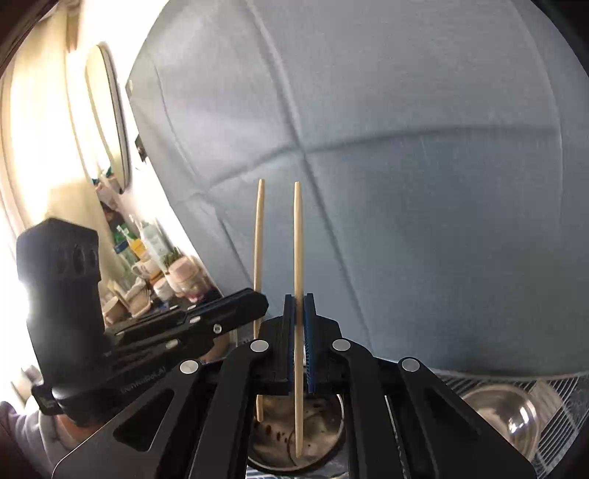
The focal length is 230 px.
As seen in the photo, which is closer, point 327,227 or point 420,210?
point 420,210

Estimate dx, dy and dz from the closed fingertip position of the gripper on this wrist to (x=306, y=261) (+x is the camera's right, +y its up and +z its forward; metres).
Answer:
(0.013, 0.017, 0.132)

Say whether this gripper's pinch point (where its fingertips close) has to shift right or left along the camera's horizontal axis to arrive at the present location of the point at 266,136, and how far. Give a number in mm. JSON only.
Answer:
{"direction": "left", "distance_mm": 26}

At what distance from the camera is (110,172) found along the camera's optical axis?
0.807 meters

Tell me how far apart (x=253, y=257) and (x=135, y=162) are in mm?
436

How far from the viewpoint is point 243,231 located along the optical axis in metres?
0.308

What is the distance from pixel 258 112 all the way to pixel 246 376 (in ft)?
0.658

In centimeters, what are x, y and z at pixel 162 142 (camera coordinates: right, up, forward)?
(-22.6, 17.8, 31.4)

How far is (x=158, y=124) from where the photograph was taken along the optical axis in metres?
0.292

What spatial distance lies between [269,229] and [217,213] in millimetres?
106

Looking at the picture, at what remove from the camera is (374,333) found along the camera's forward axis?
26.6cm

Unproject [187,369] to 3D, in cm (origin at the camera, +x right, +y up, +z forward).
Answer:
(-3.4, -4.0, 6.0)

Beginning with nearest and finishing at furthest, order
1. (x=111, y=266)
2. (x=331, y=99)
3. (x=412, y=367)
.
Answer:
(x=412, y=367) → (x=331, y=99) → (x=111, y=266)

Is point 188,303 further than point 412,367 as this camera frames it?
Yes

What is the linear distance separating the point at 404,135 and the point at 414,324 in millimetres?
192

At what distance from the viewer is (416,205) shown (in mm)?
147

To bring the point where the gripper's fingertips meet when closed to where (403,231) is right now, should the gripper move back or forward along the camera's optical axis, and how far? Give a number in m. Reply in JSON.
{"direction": "forward", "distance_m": 0.036}

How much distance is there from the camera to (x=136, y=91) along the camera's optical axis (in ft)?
0.921

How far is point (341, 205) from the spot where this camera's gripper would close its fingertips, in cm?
10.0

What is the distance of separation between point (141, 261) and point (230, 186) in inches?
25.77

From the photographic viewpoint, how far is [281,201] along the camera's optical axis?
22.8 centimetres

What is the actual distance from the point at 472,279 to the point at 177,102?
1.272 feet

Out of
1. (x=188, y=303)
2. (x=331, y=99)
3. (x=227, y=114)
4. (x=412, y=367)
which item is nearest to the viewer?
(x=412, y=367)

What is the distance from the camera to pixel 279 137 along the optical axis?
0.183m

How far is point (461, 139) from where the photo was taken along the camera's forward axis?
101 millimetres

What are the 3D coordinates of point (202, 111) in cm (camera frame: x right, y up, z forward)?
(-10.8, 15.8, 21.8)
